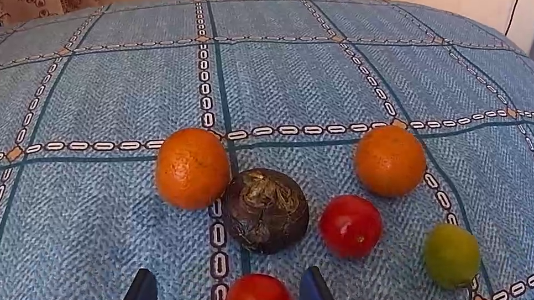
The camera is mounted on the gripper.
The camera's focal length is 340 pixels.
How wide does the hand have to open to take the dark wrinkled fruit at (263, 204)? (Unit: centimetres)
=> 3.7
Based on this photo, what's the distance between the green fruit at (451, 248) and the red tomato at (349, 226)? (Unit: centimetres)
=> 5.0
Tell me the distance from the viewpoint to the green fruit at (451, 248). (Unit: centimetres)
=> 12.5
